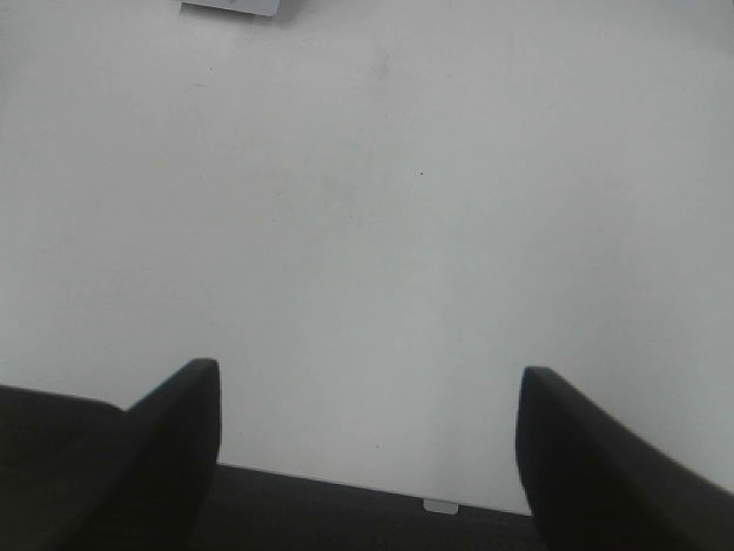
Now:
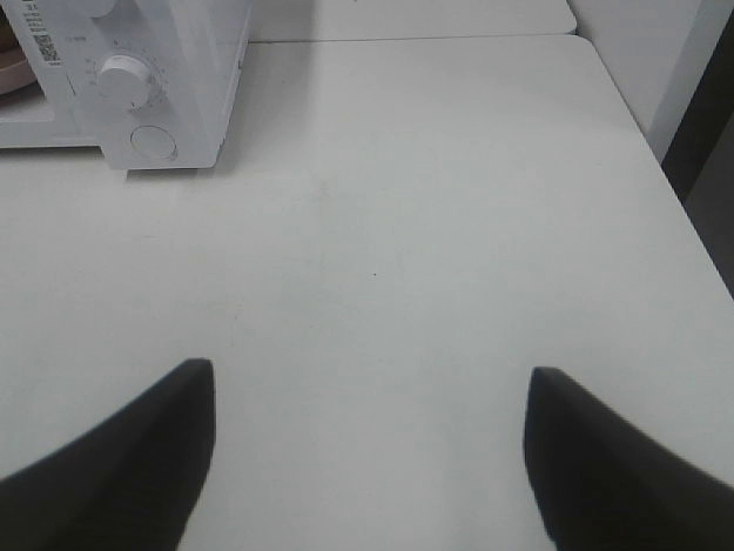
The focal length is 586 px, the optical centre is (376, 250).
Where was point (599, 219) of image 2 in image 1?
[666, 157]
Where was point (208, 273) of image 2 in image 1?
[257, 140]
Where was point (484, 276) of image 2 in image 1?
[532, 200]
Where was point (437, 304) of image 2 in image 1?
[478, 221]
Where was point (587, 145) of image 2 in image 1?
[680, 64]
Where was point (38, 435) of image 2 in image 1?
[89, 277]
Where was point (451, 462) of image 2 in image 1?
[460, 377]
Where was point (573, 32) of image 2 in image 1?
out of view
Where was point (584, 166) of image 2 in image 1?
[668, 90]
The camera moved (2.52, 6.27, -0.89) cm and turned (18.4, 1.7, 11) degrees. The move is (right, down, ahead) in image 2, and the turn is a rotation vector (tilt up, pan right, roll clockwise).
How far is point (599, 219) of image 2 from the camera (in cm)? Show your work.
In image 1: (666, 157)
Lens distortion: small
Without the rotation = (666, 157) rotated by (-18.4, -1.7, -11) degrees = (636, 295)
Shift in y = 295 − 219 = 76 px
Pixels from centre = 295 − 250 = 45 px
Depth = (focal length × move down − pixels from centre × move ahead) ÷ shift = (586 × 6.27 − 45 × (-0.89)) ÷ 76 = (3674.22 − (-40.05)) ÷ 76 = 3714.27 ÷ 76 = 48.9 cm
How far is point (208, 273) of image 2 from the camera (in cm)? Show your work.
In image 1: (257, 140)
Lens distortion: small
Without the rotation = (257, 140) rotated by (-18.4, -1.7, -11) degrees = (238, 355)
Shift in y = 355 − 273 = 82 px
Pixels from centre = 355 − 250 = 105 px
Depth = (focal length × move down − pixels from centre × move ahead) ÷ shift = (586 × 6.27 − 105 × (-0.89)) ÷ 82 = (3674.22 − (-93.45)) ÷ 82 = 3767.67 ÷ 82 = 45.9 cm
